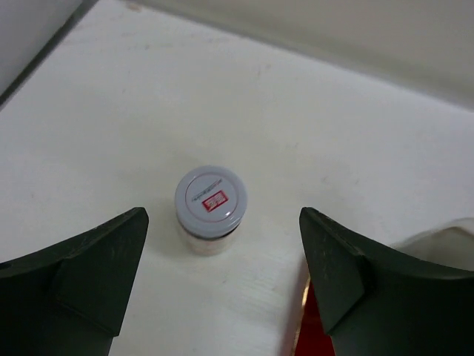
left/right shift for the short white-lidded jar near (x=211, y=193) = Left by 12 mm.
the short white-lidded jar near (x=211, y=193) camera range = 246 mm.
